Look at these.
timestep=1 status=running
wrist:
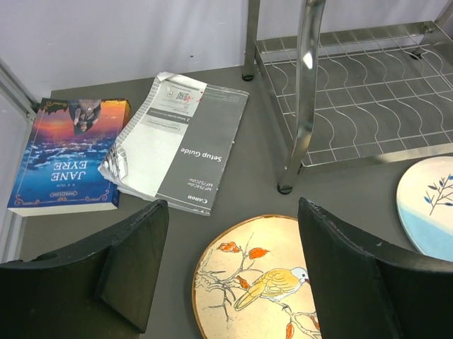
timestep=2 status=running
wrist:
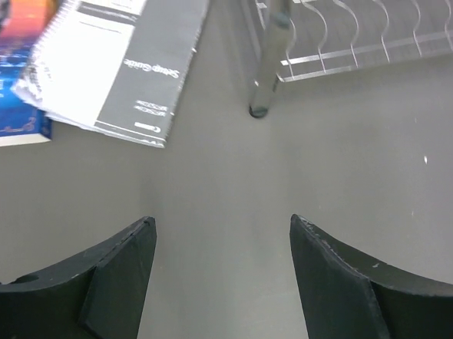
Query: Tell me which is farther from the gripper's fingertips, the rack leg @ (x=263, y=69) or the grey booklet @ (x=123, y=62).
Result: The grey booklet.
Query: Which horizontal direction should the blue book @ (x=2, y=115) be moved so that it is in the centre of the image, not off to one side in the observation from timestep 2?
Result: Right.
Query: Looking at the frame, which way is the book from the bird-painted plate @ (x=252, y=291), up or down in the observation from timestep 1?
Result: Up.
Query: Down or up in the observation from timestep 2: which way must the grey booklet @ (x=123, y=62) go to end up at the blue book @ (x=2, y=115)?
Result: Down.
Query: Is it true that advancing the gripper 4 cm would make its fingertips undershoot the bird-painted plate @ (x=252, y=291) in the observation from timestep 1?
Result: No.
